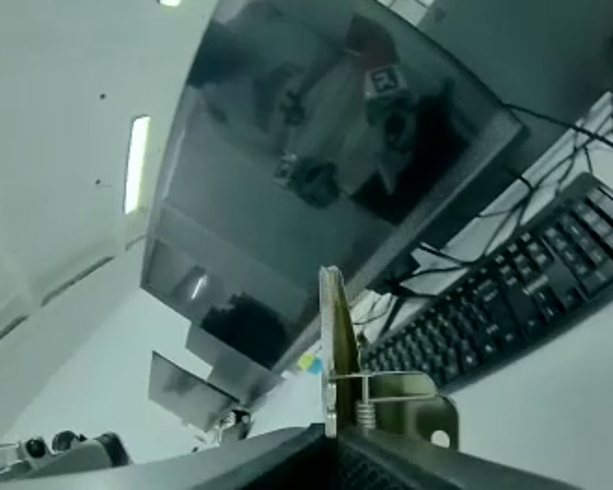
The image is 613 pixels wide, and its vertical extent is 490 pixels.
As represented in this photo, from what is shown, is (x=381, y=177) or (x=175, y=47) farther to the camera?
(x=175, y=47)

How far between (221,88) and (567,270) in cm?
41.5

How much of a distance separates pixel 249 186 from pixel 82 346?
12.665 ft

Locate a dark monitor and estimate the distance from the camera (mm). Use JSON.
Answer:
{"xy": [326, 145], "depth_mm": 320}

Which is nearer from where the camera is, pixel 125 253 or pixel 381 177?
pixel 381 177

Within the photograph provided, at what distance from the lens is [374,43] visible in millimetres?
251

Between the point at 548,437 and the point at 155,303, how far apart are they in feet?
14.140

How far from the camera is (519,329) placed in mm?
212

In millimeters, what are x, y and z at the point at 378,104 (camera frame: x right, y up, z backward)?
(73, 151, -281)

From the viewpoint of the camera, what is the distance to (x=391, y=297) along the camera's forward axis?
0.532 metres

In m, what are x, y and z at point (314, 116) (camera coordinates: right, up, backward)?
(0.008, 0.146, -0.307)

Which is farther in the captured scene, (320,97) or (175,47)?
(175,47)

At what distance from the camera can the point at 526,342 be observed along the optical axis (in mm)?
199

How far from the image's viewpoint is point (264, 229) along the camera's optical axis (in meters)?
0.403

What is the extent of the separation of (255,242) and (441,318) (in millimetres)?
284

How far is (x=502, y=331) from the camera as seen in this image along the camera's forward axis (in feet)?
0.748

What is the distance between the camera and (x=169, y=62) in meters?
2.804

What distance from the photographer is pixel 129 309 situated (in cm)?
344.7
